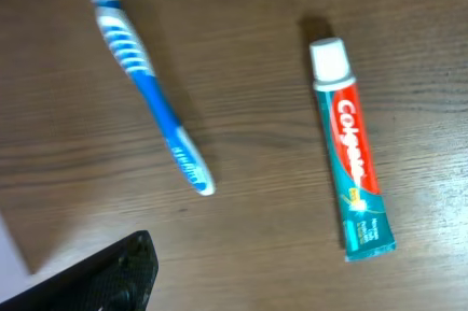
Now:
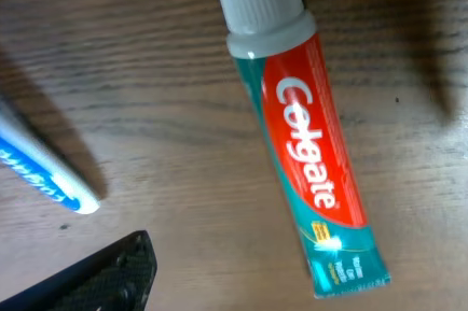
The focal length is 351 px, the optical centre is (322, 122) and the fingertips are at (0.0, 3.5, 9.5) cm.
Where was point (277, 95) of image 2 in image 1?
[338, 108]
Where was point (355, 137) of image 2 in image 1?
[372, 141]
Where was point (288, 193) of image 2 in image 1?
[336, 168]
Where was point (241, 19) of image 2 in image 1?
[323, 74]
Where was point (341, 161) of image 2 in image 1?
[367, 149]
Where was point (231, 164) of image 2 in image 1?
[300, 159]
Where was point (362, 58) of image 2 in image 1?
[376, 95]
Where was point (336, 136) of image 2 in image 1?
[364, 135]
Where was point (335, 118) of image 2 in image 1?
[363, 126]
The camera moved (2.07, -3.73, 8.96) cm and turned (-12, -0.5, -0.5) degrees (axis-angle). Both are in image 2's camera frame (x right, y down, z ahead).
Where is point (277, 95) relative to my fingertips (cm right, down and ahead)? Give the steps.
Same point in image 1: (338, 108)
Lens distortion: small
Without the rotation = (338, 108) rotated by (12, 0.5, 0.5) degrees = (342, 33)
Parallax in x = 342 - 277 = 65 px
Pixels from centre = 342 - 322 = 20 px
Depth = (focal length * move right - pixels from centre * move ahead) / parallax = (351 * 2.07 - 20 * 8.96) / 65 = (726.57 - 179.2) / 65 = 547.37 / 65 = 8.4 cm
Right of the camera = (x - centre x) * depth / focal length = (277 - 322) * 8.4 / 351 = -1.1 cm
Down from the camera = (y - centre y) * depth / focal length = (95 - 122) * 8.4 / 351 = -0.6 cm
Offset = (right, down, depth) - fingertips = (-1.1, -0.6, 8.4) - (0.0, 3.5, 9.5) = (-1.1, -4.1, -1.1) cm
Is that point where the fingertips would close? no
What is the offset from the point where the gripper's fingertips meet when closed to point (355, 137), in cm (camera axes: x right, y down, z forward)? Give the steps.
Same point in image 1: (372, 141)
Lens distortion: small
Without the rotation = (372, 141) rotated by (12, 0.5, 0.5) degrees = (376, 67)
Parallax in y = 67 - 137 = -70 px
Pixels from centre = 67 - 122 = -55 px
Depth = (focal length * move down - pixels from centre * move ahead) / parallax = (351 * (-3.73) - (-55) * 8.96) / (-70) = (-1309.23 - (-492.8)) / (-70) = -816.43 / (-70) = 11.7 cm
Right of the camera = (x - centre x) * depth / focal length = (355 - 322) * 11.7 / 351 = 1.1 cm
Down from the camera = (y - centre y) * depth / focal length = (137 - 122) * 11.7 / 351 = 0.5 cm
Offset = (right, down, depth) - fingertips = (1.1, 0.5, 11.7) - (0.0, 3.5, 9.5) = (1.1, -3.0, 2.2) cm
Is that point where the fingertips would close? no
